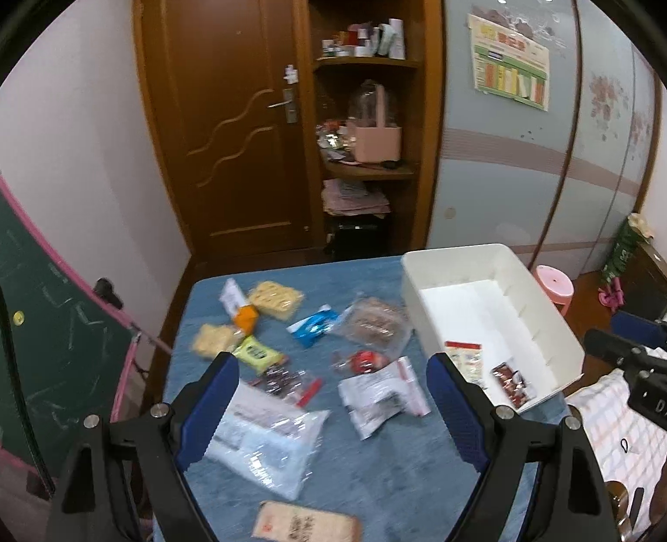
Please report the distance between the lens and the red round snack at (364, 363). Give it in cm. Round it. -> It's roughly 37 centimetres from the lens.
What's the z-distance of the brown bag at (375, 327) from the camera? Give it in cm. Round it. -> Around 41 centimetres.
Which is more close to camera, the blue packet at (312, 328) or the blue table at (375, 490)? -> The blue table is closer.
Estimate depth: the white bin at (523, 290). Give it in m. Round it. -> Looks like 0.42 metres.
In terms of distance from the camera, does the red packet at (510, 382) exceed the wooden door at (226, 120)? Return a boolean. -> false
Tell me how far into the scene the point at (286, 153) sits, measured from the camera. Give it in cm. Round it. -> The depth is 134 centimetres.
